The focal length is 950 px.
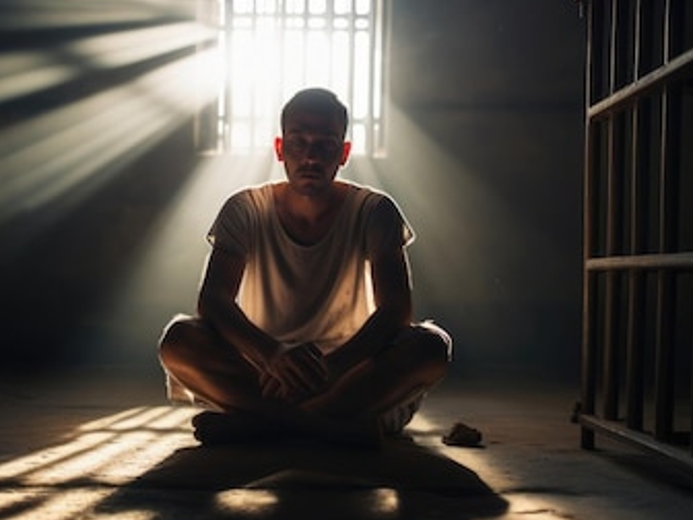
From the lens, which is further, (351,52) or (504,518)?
(351,52)

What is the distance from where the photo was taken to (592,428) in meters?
2.83

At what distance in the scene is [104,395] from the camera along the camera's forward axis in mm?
4142

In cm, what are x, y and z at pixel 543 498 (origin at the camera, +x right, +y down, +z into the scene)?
(45, 54, 216)

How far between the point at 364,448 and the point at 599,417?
71 cm

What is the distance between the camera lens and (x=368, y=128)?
5.73 m

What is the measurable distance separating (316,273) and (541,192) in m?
3.01

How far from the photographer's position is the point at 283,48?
18.4 ft

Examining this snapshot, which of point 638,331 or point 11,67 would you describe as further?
point 11,67

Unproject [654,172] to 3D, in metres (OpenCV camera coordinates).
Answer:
(1.80, -0.51, 5.63)

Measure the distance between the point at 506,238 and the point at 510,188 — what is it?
29 centimetres

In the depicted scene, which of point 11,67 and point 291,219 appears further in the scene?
point 11,67

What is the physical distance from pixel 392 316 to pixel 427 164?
9.96 feet

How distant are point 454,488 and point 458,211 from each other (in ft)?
11.7

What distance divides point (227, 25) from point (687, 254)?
13.1 ft

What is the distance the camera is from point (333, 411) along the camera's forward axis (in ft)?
9.03

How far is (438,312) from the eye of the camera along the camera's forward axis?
5647 mm

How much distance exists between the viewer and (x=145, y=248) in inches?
224

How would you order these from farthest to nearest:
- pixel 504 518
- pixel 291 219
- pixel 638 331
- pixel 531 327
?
pixel 531 327, pixel 291 219, pixel 638 331, pixel 504 518

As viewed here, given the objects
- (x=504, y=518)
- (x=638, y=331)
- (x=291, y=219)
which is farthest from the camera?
(x=291, y=219)

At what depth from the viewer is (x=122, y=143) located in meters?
5.68

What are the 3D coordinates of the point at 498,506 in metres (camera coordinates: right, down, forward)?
(0.33, 0.54, 2.06)

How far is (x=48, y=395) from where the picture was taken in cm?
411
